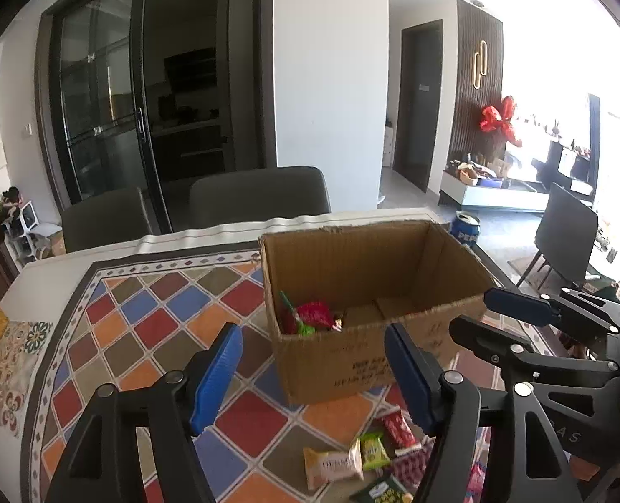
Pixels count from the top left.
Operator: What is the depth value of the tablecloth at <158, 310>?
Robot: About 38.9 cm from the camera.
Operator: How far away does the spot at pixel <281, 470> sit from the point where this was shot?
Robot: 19.9 cm or so.
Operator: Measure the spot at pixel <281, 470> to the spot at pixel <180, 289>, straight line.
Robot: Around 35.7 cm, point to point.
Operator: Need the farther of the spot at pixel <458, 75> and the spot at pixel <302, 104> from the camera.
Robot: The spot at pixel <458, 75> lies farther out.
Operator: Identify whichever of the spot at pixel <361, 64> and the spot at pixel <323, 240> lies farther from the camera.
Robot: The spot at pixel <361, 64> lies farther out.
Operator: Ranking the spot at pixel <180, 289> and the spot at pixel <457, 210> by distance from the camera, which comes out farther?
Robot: Looks like the spot at pixel <457, 210>.
